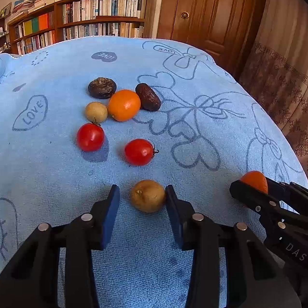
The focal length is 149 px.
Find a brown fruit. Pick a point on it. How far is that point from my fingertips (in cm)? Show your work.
Where the fingertips would meet: at (140, 191), depth ~ 13.1 cm
Brown fruit: at (148, 196), depth ~ 10.8 cm
Forward = object depth - fingertip depth = 10.8 - 13.1 = -2.3 cm
Right of the fingertips ~ 0.6 cm
Down from the fingertips ~ -0.2 cm
Total distance = sqrt(forward**2 + right**2 + down**2) = sqrt((-2.3)**2 + 0.6**2 + (-0.2)**2) = 2.4 cm
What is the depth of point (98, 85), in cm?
19.1
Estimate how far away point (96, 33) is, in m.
0.910
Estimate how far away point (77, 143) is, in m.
0.142
